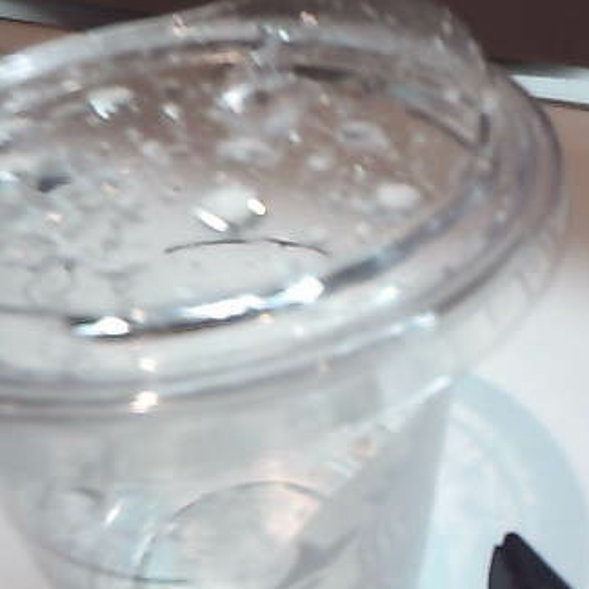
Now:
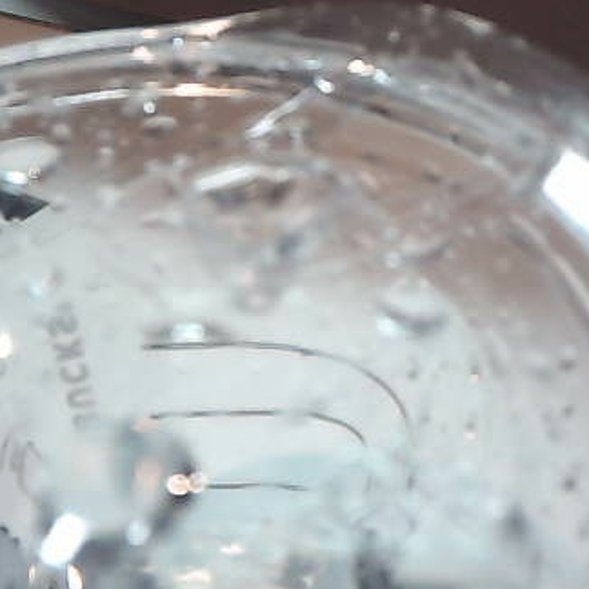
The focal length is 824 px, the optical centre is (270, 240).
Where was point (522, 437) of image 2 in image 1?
[469, 319]
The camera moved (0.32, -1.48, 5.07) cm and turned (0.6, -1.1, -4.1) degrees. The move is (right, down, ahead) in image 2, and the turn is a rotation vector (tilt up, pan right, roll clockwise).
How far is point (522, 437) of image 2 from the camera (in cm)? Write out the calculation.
In image 1: (469, 319)
Lens distortion: small
With the camera's turn undone = (469, 319) rotated by (-0.6, 1.1, 4.1) degrees = (480, 343)
Shift in y = 343 - 437 = -94 px
Pixels from centre = 343 - 240 = 103 px
Depth = (focal length * move down - pixels from centre * move ahead) / shift = (824 * (-1.48) - 103 * 5.07) / (-94) = (-1219.52 - 522.21) / (-94) = -1741.73 / (-94) = 18.5 cm
